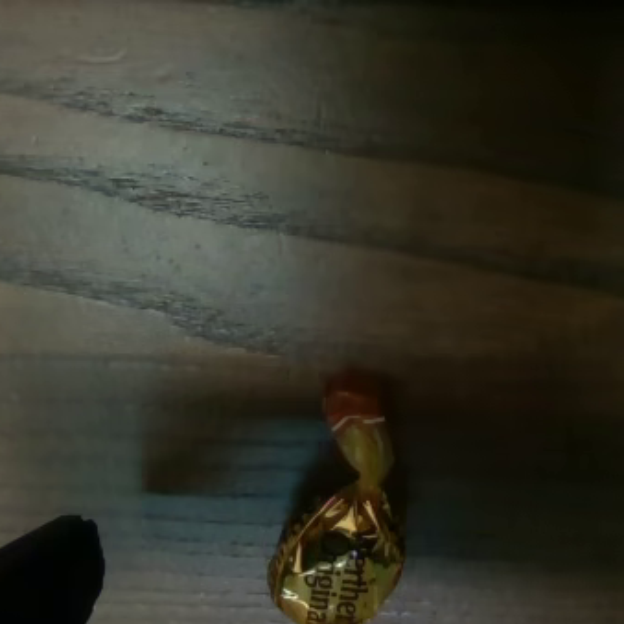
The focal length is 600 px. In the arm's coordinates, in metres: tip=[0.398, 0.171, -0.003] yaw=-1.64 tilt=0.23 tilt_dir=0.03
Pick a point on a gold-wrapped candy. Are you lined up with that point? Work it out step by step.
Gold-wrapped candy: at (339, 549)
Where the gripper would land: (375, 522)
Offset right in the image ≈ -0.006 m
Offset up in the image ≈ -0.003 m
Image right, in the arm's axes = (cos(yaw), sin(yaw)) = (cos(-1.64), sin(-1.64)) = (-0.069, -0.998)
Image up, in the arm's axes = (-sin(yaw), cos(yaw)) = (0.998, -0.069)
Move = offset right × image right + offset up × image up = -0.006 × (-0.069, -0.998) + (-0.003) × (0.998, -0.069) = (-0.003, 0.006) m
New position = tip + move = (0.398, 0.171) + (-0.003, 0.006) = (0.395, 0.177) m
Length of the move = √((-0.003)² + 0.006²) = 0.007 m
Lined up (within 0.02 m)? 0.007 < 0.02, so yes
